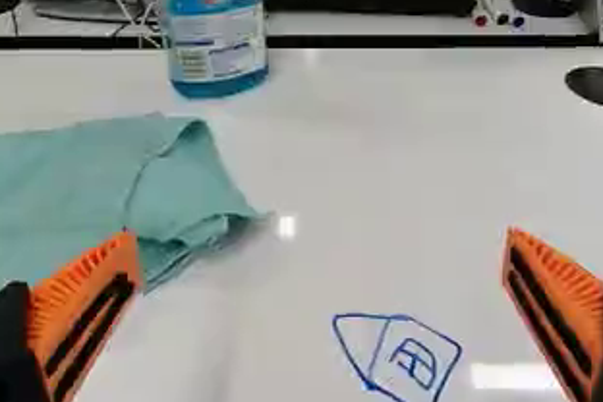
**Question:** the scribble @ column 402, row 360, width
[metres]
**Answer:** I'd put it at 0.052m.

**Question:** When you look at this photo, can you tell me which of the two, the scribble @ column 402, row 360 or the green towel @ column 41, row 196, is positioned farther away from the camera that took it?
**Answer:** The green towel is the farther one.

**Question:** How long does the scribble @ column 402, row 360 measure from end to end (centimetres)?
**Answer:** around 7.3cm

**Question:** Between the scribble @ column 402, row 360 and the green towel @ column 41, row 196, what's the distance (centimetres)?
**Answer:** I'd say 28.6cm.

